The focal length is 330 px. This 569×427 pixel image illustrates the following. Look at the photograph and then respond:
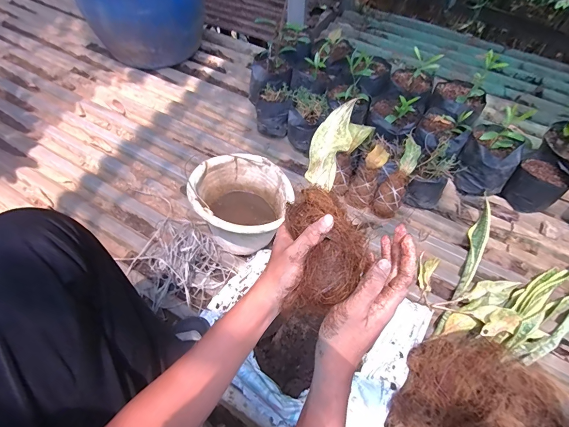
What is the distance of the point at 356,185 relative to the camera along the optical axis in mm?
913

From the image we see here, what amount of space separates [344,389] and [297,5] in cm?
131.7

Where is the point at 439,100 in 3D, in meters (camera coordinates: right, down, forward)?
(0.467, -0.340, 0.997)

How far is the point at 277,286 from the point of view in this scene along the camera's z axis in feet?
1.268

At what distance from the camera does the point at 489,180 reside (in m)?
0.929

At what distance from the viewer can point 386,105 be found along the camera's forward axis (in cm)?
103.5

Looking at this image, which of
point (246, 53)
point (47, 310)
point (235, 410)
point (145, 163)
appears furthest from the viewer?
point (246, 53)

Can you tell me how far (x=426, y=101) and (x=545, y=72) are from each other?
0.729 m

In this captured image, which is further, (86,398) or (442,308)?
(442,308)

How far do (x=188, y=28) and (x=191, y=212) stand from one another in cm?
77.6

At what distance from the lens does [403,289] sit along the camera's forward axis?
341 millimetres

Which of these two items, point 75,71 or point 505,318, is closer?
point 505,318

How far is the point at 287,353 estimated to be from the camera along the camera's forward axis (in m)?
0.676

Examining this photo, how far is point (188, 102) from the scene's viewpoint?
1.237 metres

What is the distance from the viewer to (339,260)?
0.364 metres

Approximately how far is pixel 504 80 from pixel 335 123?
1230 millimetres

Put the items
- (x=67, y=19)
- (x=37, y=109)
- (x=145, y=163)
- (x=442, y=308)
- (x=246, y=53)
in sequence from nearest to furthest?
(x=442, y=308) < (x=145, y=163) < (x=37, y=109) < (x=246, y=53) < (x=67, y=19)

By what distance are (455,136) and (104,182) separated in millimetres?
1057

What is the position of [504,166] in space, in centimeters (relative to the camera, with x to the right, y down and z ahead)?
(60.7, -12.9, 91.3)

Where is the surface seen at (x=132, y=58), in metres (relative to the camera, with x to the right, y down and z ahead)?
(-0.586, -0.596, 1.271)

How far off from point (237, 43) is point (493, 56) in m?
1.098

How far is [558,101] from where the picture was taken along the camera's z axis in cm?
123.1
